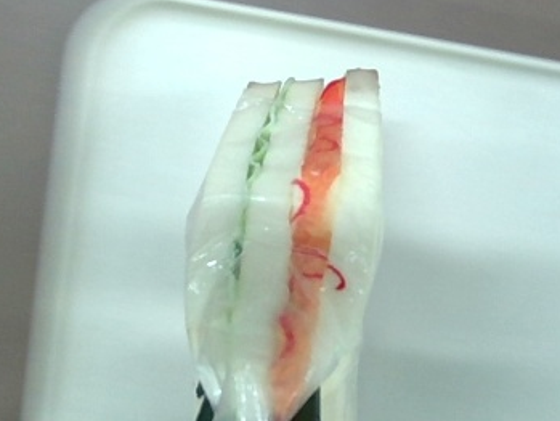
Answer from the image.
### Please report the distance between the lens and the spot at (98,228). (in meters) Digits only.
0.284

### Point to the sandwich, then give the depth in meters.
(288,272), 0.143 metres

### How much is the distance from the spot at (522,251) to the spot at (24,336), in meters? Digits only.
0.233

